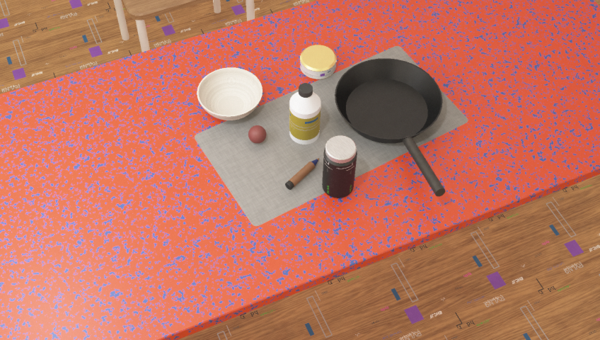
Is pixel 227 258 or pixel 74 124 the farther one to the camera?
pixel 74 124

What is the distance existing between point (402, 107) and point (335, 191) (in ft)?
0.986

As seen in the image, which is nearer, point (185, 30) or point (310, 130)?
point (310, 130)

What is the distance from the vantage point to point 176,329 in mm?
1540

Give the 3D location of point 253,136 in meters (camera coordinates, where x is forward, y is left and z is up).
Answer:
(1.777, 0.100, 0.073)

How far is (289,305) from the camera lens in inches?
98.91

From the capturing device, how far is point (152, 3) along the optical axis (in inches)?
103.68

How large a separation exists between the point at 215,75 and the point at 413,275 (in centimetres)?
105.0

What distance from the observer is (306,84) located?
1713mm

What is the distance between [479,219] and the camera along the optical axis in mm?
1718

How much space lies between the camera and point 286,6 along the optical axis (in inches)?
130.01

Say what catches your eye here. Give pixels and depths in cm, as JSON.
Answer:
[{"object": "jar", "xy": [339, 166], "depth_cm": 162.6}, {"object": "can", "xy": [318, 61], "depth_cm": 190.6}]

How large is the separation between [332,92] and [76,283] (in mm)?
715

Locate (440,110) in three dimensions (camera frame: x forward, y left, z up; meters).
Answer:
(1.809, -0.309, 0.132)

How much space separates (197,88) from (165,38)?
142.6 cm

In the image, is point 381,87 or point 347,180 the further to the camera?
point 381,87

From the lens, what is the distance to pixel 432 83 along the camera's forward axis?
1863 millimetres

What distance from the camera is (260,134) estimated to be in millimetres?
1777
